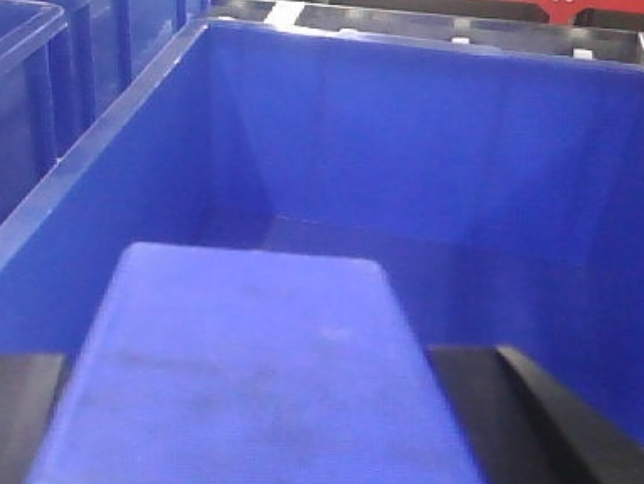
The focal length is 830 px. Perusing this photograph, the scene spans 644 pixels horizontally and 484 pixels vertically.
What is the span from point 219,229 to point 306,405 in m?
0.604

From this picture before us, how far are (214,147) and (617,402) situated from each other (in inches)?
13.65

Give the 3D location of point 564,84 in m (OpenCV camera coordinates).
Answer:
(0.172, -0.113, 0.608)

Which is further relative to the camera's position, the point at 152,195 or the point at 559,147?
the point at 559,147

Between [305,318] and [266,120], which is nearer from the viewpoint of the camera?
[305,318]

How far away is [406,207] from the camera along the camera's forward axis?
0.677 meters

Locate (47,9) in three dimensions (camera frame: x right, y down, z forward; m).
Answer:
(-0.220, -0.187, 0.644)

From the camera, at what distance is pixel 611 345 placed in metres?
0.576

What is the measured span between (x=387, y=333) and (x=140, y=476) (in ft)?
0.122

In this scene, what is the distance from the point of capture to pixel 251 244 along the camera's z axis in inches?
26.34

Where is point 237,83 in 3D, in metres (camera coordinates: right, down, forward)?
(-0.066, -0.126, 0.646)

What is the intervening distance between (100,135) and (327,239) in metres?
0.257

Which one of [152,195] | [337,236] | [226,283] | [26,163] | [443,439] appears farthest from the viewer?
[337,236]

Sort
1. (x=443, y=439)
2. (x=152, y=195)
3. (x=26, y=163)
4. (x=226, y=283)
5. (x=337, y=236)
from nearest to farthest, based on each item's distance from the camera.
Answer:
(x=443, y=439) → (x=226, y=283) → (x=152, y=195) → (x=26, y=163) → (x=337, y=236)

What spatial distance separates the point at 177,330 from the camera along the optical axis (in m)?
0.093

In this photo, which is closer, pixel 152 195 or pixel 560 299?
pixel 152 195

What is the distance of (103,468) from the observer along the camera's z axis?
0.231 feet

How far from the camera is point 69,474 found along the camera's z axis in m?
0.069

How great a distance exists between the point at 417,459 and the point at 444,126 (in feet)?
1.890

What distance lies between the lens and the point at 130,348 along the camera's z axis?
0.089 meters

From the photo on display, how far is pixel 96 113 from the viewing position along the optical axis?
73.1 centimetres

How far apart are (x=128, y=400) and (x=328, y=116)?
22.82 inches

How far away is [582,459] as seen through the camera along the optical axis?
86 millimetres
